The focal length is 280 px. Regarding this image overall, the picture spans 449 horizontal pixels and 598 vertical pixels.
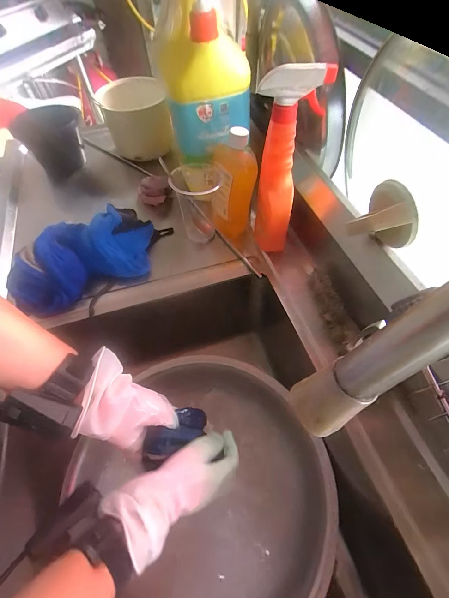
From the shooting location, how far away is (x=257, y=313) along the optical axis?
0.589 metres

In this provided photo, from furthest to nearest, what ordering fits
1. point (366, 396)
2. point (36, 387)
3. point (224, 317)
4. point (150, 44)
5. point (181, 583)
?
point (150, 44), point (224, 317), point (181, 583), point (36, 387), point (366, 396)

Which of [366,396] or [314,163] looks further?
[314,163]

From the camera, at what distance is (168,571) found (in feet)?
1.420

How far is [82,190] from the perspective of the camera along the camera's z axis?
700 millimetres

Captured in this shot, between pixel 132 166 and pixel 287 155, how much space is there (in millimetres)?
442

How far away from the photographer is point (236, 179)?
46.9cm

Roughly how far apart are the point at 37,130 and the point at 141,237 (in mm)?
409

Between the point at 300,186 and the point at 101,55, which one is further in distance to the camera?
the point at 101,55

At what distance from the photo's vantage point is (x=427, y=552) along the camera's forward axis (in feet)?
0.995

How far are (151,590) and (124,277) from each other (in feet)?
1.555

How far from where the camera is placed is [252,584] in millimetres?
403

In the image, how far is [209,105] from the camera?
1.393ft

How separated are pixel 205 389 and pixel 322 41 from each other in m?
0.646

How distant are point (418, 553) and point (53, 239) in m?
0.628

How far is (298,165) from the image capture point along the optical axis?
1.660 feet

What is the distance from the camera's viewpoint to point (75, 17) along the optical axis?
1.349 m

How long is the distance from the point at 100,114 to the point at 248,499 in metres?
1.816

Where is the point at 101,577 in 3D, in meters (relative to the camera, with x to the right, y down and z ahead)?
(-0.104, 0.236, 0.240)

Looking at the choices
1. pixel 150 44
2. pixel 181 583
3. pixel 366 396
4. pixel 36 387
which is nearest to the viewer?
pixel 366 396

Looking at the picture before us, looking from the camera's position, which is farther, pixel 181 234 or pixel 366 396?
pixel 181 234

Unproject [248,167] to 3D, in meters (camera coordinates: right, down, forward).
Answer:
(0.037, -0.202, 0.435)

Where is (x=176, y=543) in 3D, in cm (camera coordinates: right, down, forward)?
(-7.9, 39.8, 46.1)
